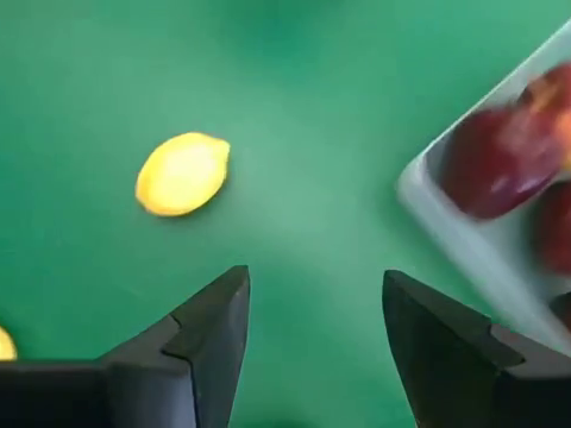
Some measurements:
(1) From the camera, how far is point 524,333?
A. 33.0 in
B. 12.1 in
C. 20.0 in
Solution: B
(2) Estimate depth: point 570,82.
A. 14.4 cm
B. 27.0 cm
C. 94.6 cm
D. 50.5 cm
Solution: B
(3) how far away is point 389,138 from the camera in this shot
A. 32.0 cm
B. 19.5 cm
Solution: A
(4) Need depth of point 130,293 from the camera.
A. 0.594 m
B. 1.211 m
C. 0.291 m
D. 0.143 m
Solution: C
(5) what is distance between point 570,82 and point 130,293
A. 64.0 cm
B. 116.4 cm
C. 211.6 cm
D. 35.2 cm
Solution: D
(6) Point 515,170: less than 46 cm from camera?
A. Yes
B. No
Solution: A
